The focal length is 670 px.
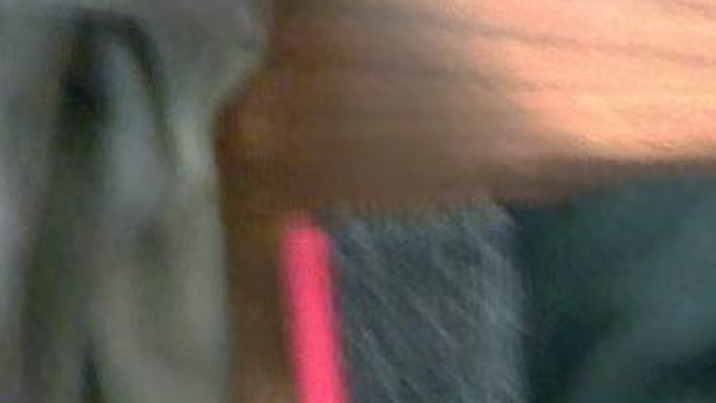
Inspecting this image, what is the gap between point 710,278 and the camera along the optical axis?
0.498ft

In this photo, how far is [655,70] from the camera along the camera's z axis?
164 millimetres

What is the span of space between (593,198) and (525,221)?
17 millimetres

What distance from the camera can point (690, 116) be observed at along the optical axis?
0.161 m

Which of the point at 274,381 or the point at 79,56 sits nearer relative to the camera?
the point at 79,56

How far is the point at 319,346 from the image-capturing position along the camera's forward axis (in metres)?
0.145

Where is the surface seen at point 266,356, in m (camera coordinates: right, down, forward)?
(-0.020, 0.034, 0.145)

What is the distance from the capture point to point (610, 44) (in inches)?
6.49

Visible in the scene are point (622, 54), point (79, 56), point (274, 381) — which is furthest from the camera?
point (622, 54)

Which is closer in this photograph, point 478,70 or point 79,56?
point 79,56

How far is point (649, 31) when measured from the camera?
0.166m

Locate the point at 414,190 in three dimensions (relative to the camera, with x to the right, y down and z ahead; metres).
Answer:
(0.013, -0.003, 0.155)

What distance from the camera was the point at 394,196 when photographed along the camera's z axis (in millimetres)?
154

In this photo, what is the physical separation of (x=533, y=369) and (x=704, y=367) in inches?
1.55

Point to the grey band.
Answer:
(424,330)

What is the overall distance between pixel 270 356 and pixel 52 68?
7.2 cm

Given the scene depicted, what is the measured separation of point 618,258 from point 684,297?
0.017m

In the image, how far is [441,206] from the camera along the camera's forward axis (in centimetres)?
15.4
